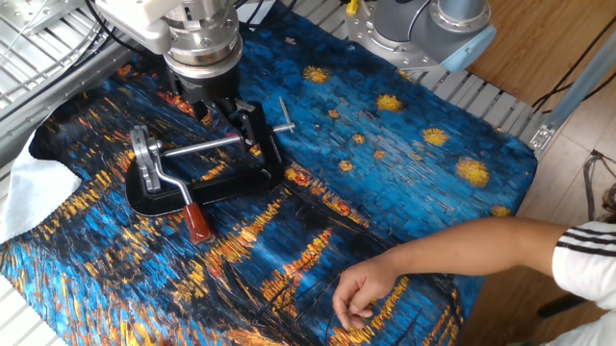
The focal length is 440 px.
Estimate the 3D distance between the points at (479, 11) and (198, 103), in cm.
52.4
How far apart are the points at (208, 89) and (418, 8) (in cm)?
56.0
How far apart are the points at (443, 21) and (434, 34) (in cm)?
3.8
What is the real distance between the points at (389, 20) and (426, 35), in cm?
10.1
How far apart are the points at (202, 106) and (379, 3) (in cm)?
51.3
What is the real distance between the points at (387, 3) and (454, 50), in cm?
17.8
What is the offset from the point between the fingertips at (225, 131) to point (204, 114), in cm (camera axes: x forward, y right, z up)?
1.2, -3.3, 2.5
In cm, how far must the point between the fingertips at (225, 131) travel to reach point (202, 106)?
4.9
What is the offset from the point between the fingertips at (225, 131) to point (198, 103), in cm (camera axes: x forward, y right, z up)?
-1.5, -3.5, 3.8
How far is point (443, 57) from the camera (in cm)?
88.8
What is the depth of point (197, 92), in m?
0.518
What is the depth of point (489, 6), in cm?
79.7
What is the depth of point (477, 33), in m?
0.835
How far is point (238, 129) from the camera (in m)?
0.580
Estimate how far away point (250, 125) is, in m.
0.548
